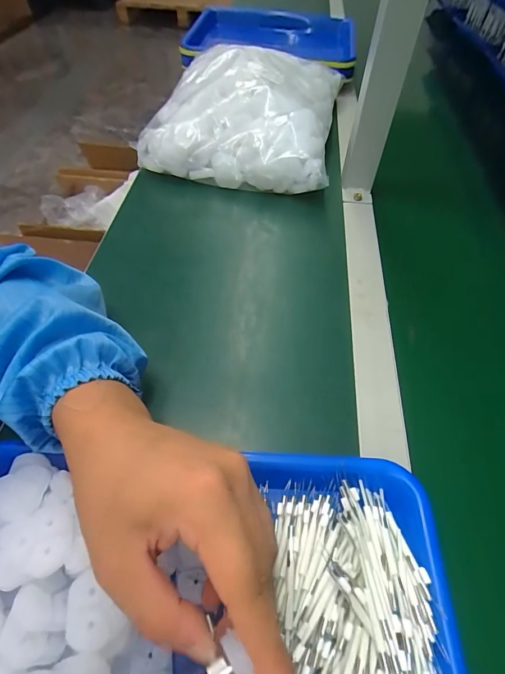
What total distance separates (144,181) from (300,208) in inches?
8.42

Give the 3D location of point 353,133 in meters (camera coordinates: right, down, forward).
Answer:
(0.135, -0.271, 0.480)

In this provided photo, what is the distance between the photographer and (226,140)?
0.471m

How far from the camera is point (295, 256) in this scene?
43.3 centimetres

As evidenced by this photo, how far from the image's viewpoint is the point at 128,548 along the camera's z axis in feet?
0.554

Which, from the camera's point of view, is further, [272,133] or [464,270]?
[464,270]

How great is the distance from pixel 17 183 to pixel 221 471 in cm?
174.4

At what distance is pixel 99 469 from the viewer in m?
0.198

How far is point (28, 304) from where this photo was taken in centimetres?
25.4

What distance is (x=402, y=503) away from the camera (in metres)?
0.261

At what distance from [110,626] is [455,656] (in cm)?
19.2

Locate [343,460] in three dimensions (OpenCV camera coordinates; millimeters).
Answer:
(66, 89, 262)

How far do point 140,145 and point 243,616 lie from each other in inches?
20.07

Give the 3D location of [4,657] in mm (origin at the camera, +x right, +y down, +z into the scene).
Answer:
(-128, 166, 187)

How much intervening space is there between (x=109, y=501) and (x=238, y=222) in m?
0.372

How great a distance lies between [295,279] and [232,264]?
77 millimetres

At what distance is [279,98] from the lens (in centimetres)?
48.6

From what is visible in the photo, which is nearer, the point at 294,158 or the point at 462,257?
the point at 294,158

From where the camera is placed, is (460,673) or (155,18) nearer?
(460,673)

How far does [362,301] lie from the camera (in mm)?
390

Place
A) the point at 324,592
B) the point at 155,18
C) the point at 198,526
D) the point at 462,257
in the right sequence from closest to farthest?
the point at 198,526, the point at 324,592, the point at 462,257, the point at 155,18

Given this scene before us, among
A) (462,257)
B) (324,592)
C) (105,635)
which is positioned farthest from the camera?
(462,257)

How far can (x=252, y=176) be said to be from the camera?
478mm
